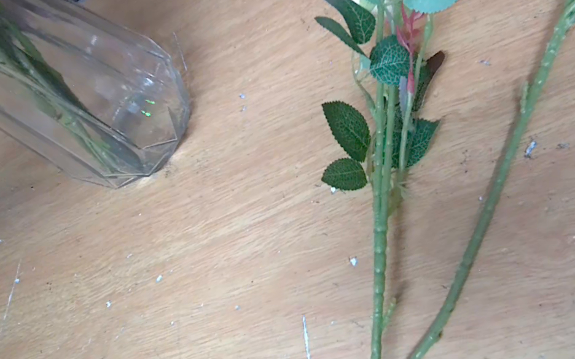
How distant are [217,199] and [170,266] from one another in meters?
0.054

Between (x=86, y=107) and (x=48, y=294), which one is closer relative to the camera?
(x=86, y=107)

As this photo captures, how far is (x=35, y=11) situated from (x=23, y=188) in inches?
8.45

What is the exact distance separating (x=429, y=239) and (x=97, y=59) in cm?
24.0

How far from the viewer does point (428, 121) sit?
0.761ft

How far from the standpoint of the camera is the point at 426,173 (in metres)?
0.225

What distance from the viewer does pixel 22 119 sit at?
0.274 meters

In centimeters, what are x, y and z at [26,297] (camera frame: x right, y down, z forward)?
(-21.1, 9.0, 36.6)

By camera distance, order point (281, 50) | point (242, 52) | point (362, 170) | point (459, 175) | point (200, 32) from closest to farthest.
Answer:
point (459, 175) → point (362, 170) → point (281, 50) → point (242, 52) → point (200, 32)

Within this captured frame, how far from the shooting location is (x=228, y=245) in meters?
0.279

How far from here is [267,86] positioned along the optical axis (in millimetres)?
307

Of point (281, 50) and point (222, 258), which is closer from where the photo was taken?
point (222, 258)

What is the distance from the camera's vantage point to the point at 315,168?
263 mm

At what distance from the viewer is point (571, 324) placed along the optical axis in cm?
17.1

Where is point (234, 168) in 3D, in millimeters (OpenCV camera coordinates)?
(-36, -8, 297)

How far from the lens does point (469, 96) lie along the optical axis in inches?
8.86

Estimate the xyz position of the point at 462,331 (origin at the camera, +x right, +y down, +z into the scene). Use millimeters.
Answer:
(84, 68, 193)

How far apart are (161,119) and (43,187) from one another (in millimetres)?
167

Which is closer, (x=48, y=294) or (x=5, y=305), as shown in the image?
(x=48, y=294)

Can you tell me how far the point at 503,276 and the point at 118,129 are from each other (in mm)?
257

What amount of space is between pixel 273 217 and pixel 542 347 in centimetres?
16.0

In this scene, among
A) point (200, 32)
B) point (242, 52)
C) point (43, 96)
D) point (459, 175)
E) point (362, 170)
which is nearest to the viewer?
point (459, 175)

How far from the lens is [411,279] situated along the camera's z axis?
0.212 m
